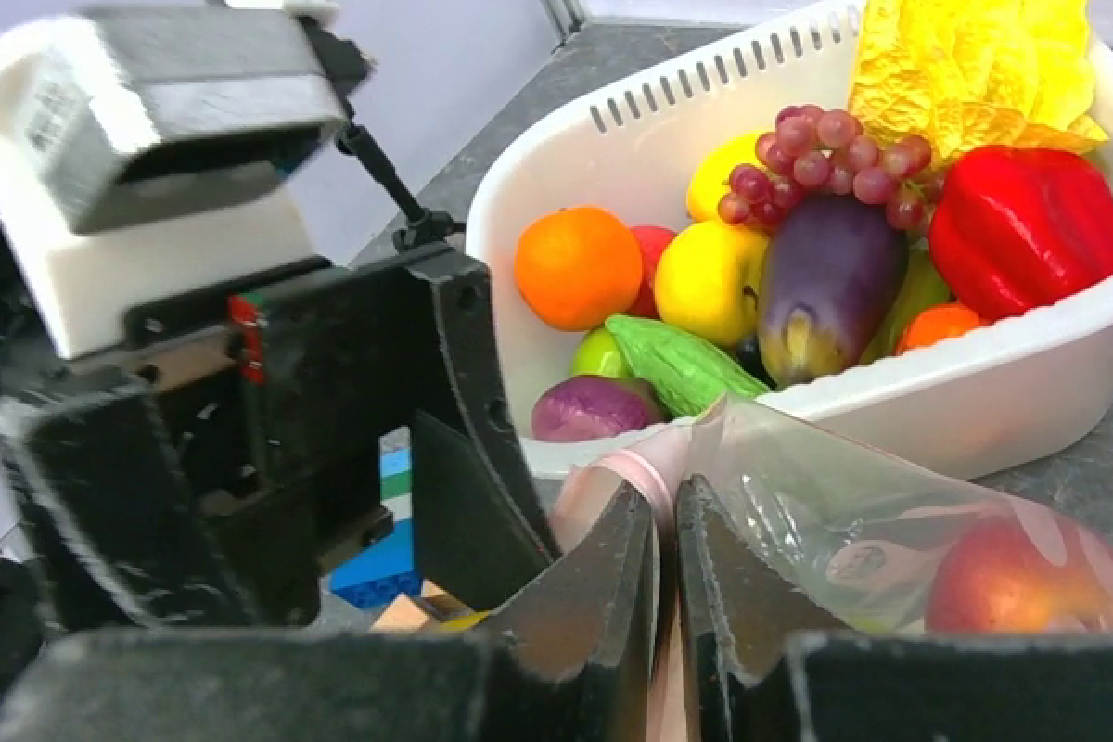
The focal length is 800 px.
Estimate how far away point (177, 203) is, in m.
0.149
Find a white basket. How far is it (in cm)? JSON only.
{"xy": [1024, 388], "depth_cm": 33.6}
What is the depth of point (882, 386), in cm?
29.8
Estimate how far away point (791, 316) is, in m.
0.368
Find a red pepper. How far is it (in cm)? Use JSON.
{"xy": [1028, 229], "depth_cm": 32.7}
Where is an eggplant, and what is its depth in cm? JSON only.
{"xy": [828, 277], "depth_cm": 37.9}
